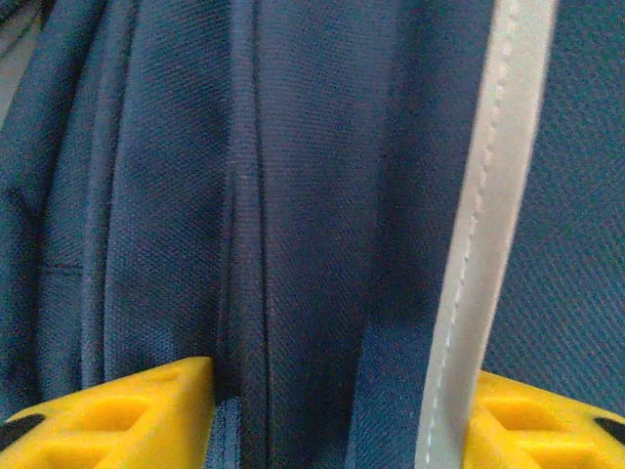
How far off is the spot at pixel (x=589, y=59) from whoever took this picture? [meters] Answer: 0.073
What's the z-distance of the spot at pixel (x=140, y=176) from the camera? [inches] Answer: 3.0
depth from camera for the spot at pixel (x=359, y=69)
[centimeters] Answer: 7.8
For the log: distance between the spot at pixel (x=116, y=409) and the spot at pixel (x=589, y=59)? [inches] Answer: 4.4
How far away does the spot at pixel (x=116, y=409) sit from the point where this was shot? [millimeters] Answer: 71
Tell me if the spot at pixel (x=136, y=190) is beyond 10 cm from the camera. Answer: no
